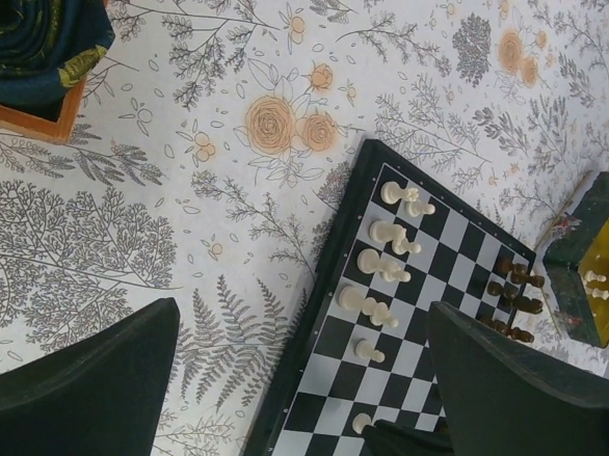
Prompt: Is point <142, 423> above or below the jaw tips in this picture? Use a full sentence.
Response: In the picture, point <142, 423> is below the jaw tips.

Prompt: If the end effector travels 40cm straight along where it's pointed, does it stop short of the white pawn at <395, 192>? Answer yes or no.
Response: no

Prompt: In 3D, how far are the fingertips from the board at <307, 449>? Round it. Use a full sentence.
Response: The separation between the fingertips and the board measures 25cm.

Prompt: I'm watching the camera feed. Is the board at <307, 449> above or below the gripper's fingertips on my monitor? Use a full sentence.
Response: The board at <307, 449> appears below the gripper's fingertips in the image.

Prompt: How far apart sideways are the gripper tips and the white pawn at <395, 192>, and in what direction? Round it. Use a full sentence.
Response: The left-right offset of the white pawn at <395, 192> with respect to the end effector is 7cm to the right.

